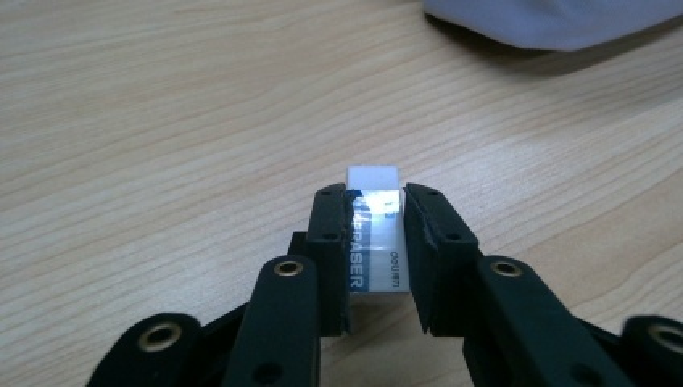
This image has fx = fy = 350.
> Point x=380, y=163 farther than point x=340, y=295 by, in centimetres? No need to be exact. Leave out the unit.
7
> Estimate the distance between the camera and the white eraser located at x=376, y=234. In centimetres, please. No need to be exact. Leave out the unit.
10
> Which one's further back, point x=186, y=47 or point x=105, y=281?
point x=186, y=47
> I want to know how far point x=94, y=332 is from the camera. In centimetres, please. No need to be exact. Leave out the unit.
11
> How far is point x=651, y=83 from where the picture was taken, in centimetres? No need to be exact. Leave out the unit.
16
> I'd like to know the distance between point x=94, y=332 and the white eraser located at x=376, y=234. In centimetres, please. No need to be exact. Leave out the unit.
9
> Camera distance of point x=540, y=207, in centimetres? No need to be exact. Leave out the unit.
13
